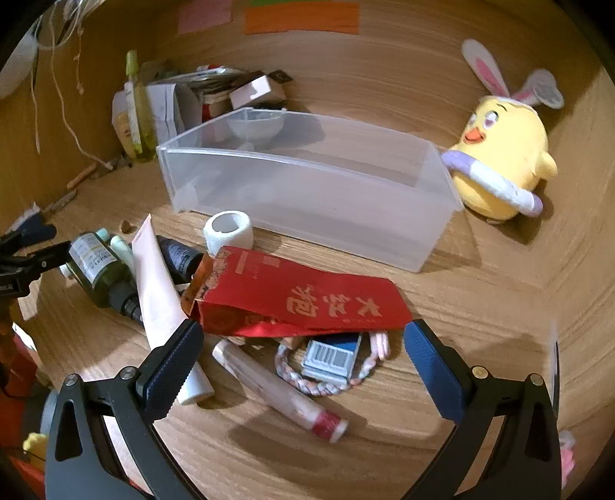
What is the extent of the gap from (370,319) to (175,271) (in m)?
0.131

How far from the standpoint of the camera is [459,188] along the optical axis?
9.92 inches

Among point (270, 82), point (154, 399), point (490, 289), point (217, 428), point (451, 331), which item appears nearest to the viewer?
point (154, 399)

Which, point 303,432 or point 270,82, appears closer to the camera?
point 303,432

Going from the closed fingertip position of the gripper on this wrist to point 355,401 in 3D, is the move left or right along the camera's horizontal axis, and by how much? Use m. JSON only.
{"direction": "right", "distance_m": 0.029}

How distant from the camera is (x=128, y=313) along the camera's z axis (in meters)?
0.126

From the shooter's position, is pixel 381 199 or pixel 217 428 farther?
pixel 381 199

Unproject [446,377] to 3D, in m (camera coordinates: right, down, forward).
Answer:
(0.050, 0.043, 0.064)

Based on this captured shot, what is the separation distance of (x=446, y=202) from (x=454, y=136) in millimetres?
290

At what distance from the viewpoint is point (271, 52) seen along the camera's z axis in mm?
308

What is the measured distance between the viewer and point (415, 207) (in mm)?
145

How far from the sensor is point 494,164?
0.621 feet

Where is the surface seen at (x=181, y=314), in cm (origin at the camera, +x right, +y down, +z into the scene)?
(-7.3, 3.5, 12.7)

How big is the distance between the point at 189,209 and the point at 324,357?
201mm

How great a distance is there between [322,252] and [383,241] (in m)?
0.051

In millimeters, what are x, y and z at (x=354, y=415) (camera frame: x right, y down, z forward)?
(29, 90, 109)

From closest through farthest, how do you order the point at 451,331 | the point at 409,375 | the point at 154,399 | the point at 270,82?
the point at 154,399, the point at 409,375, the point at 451,331, the point at 270,82

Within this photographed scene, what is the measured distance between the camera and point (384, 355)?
126 millimetres

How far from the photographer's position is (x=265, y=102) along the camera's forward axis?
1.115 feet

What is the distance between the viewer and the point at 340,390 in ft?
0.393

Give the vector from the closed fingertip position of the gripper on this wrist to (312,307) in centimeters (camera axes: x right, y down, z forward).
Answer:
(0.4, -0.8, 0.3)

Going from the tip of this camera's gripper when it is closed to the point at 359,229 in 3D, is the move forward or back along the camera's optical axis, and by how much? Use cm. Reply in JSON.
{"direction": "forward", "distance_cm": 4.8}

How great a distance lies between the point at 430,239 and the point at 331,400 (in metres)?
0.130

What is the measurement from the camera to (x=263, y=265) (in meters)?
0.141

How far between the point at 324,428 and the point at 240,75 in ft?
1.486

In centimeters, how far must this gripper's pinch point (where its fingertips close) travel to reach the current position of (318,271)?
4.2

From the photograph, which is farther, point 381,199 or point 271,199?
point 271,199
